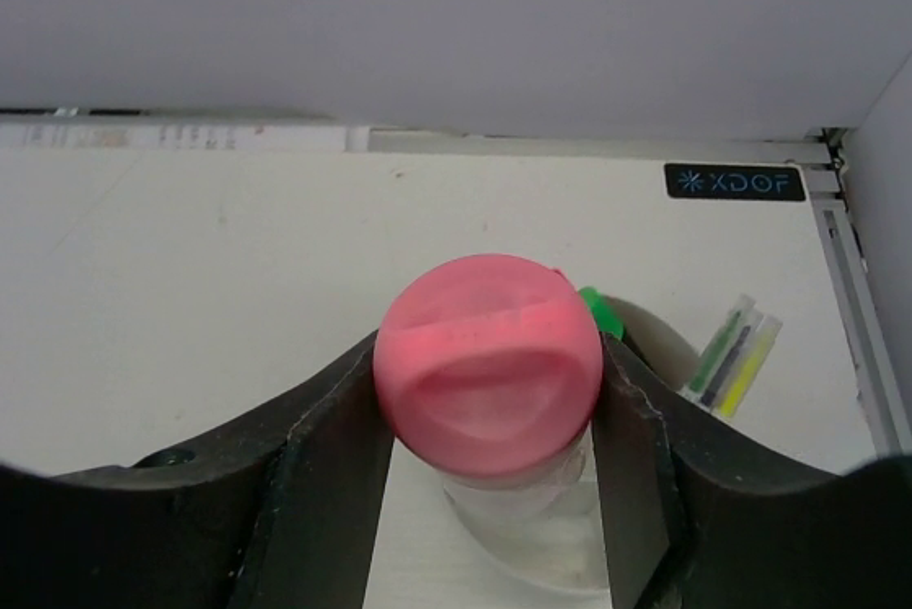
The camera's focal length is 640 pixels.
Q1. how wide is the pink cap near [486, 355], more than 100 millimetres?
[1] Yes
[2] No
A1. [2]

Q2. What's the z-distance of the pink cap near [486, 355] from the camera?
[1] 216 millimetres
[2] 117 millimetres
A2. [2]

